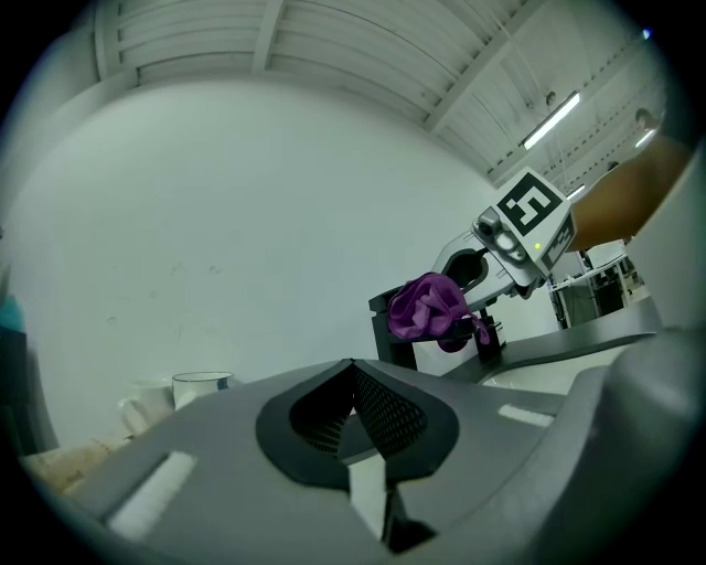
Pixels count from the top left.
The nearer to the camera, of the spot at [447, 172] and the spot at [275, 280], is the spot at [275, 280].
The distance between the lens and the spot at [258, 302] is 240 mm.
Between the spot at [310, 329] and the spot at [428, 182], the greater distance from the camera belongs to the spot at [428, 182].
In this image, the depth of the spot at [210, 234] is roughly 240 mm.
